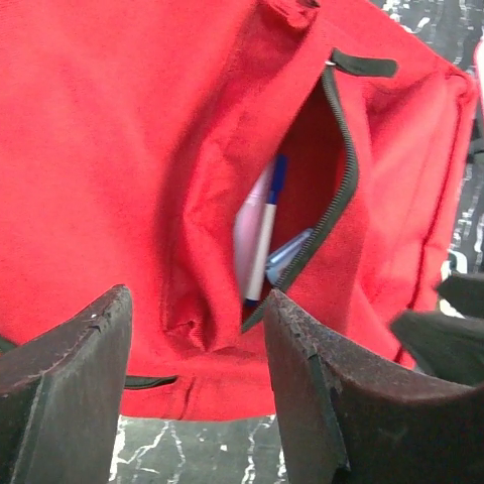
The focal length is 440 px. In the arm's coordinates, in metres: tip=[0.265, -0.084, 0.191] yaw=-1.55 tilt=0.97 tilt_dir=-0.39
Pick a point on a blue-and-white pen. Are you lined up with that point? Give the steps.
Blue-and-white pen: at (265, 227)
Spot straight below the gripper: (92, 271)
Gap right in the image ~ 0.092 m
Gap up in the image ~ 0.026 m
Image right, in the arm's axes = (cos(yaw), sin(yaw)) = (cos(-1.55), sin(-1.55)) = (0.021, -1.000)
Image up, in the arm's axes = (-sin(yaw), cos(yaw)) = (1.000, 0.021)
Move = gap right * image right + gap up * image up = 0.092 * (0.021, -1.000) + 0.026 * (1.000, 0.021) = (0.028, -0.091) m
Target = tip + move = (0.265, -0.084) + (0.028, -0.091) = (0.293, -0.175) m
Distance to move = sqrt(0.028**2 + (-0.091)**2) = 0.095 m
Lined up (within 0.02 m)? 0.095 >= 0.02, so no
